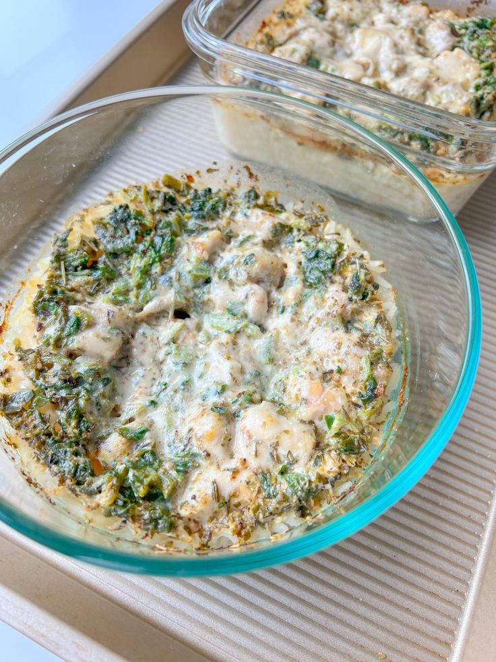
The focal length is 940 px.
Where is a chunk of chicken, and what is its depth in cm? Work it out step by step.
Location: (271, 437)
Edge pixels: (236, 432), (315, 443)
Span in the image = √((315 - 236)² + (443 - 432)²) = 80 px
Actual span ≈ 2.8 cm
Depth = focal length × actual span / span in the image = 940 × 2.8 / 80 = 32.9 cm
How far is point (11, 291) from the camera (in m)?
0.391
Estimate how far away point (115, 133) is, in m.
0.419
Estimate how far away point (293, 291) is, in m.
0.379
